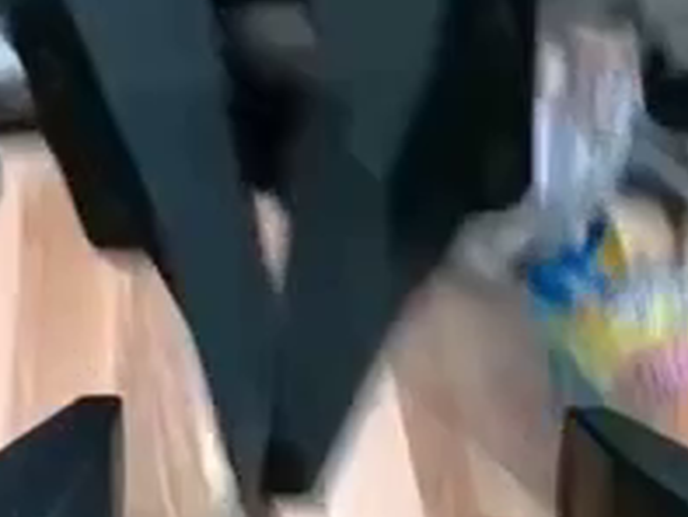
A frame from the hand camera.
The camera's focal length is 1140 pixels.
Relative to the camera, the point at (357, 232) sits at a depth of 13.6 cm.
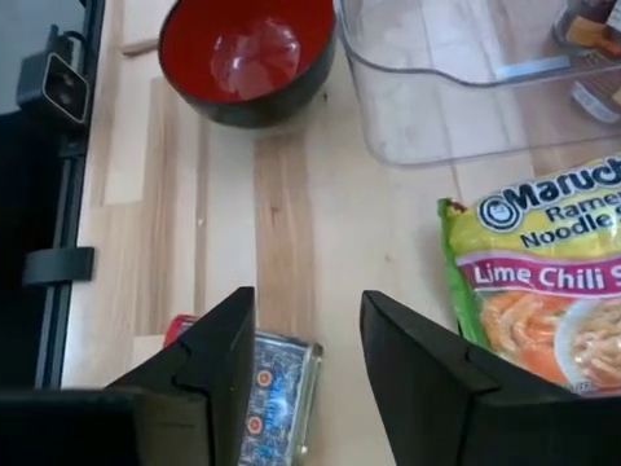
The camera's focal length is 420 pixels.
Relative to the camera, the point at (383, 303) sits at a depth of 9.7 cm.
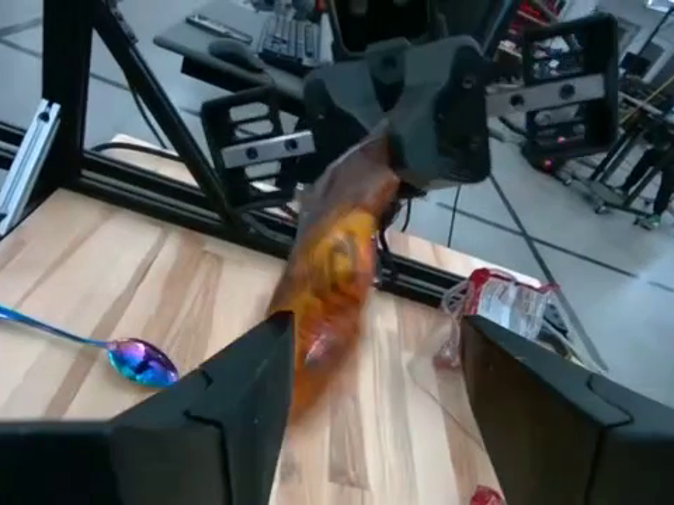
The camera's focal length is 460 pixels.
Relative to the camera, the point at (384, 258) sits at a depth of 66.9 cm.
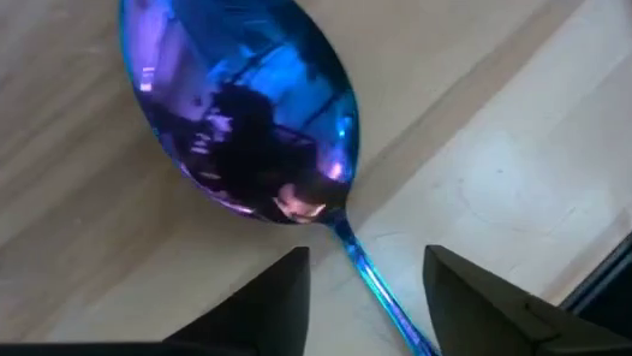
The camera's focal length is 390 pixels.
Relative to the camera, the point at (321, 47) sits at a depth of 8.3 cm.
